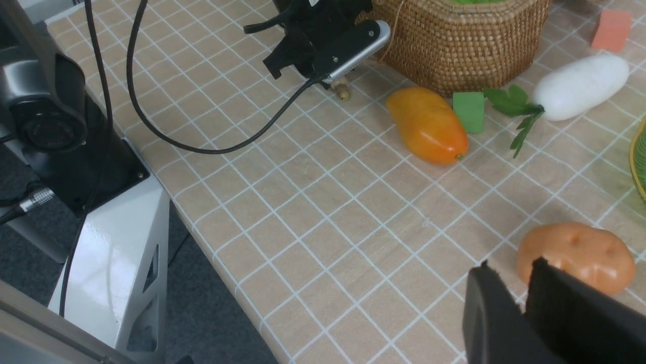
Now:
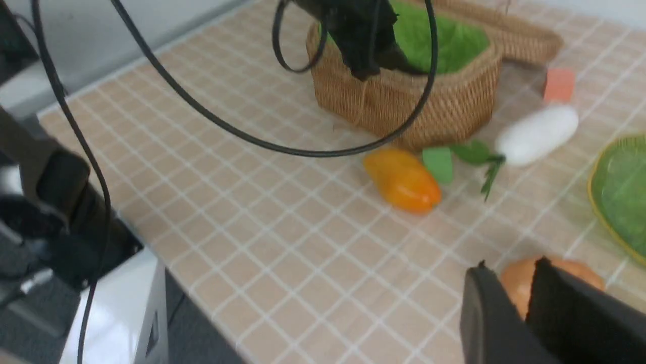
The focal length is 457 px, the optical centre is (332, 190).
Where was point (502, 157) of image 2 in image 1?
[540, 109]
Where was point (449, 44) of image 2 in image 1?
out of view
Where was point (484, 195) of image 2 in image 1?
[514, 151]
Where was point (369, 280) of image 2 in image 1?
[380, 233]
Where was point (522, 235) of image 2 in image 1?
[549, 199]
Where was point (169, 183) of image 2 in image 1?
[179, 108]
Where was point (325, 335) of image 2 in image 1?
[329, 284]
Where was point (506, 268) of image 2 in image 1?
[530, 233]
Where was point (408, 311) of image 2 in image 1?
[418, 268]
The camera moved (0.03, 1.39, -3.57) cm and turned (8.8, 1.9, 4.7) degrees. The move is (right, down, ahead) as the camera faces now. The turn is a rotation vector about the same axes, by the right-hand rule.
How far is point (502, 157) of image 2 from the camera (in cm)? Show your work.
Same point in image 1: (540, 109)
Lens distortion: small
With the camera's turn undone = (540, 109) rotated by (-8.8, -1.9, -4.7) degrees = (514, 165)
Parallax in x = 514 - 502 = 12 px
Pixels from centre = 514 - 332 = 182 px
Depth = (focal length * move right - pixels from centre * move ahead) / parallax = (457 * 0.03 - 182 * (-3.57)) / 12 = (13.71 - (-649.74)) / 12 = 663.45 / 12 = 55.3 cm
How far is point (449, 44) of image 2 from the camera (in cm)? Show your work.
Same point in image 1: out of view, so can't triangulate
Depth ~ 65.9 cm
